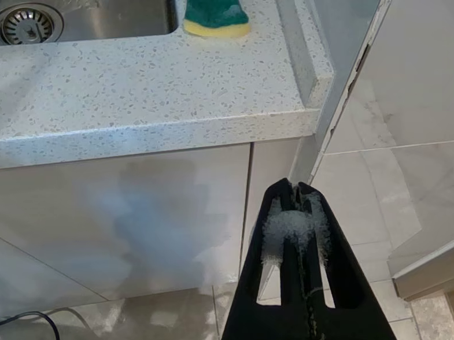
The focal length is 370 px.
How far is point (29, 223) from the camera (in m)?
0.439
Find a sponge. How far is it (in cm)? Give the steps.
Position in the image: (217, 19)
Endpoints: (184, 18), (248, 18)
Size in the image = 248 - 184 = 64 px
Actual size ≈ 5.4 cm
Depth = focal length · actual size / size in the image = 370 · 5.4 / 64 = 31.2 cm
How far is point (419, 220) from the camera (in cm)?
57.2
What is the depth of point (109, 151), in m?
0.304
